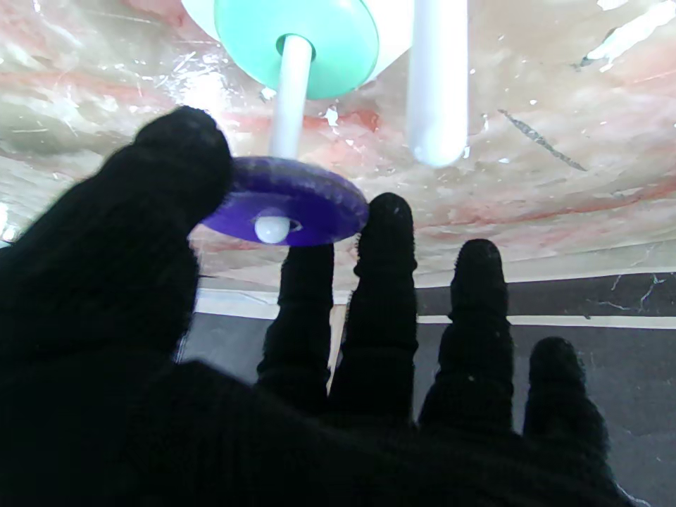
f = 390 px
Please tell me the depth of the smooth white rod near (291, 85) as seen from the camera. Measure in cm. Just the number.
12.7
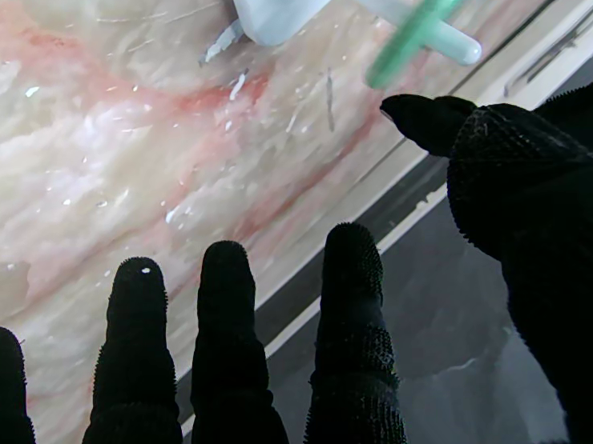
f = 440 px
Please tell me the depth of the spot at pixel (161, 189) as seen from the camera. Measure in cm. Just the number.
26.3
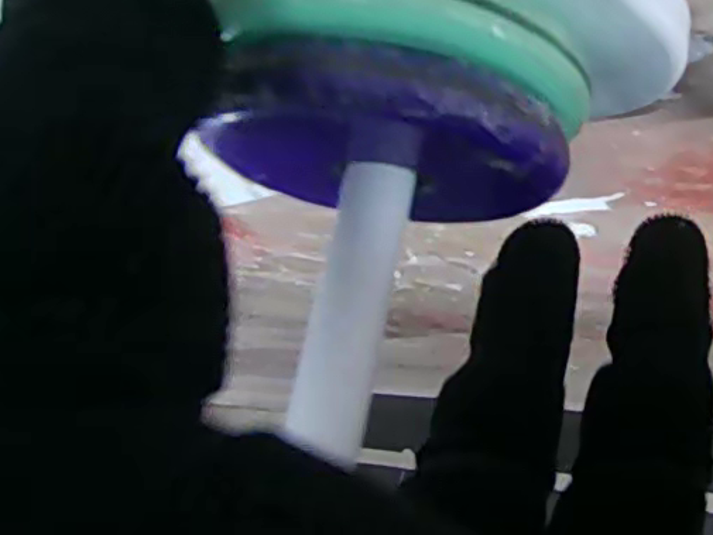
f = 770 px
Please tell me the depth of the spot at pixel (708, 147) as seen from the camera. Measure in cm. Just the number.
16.9
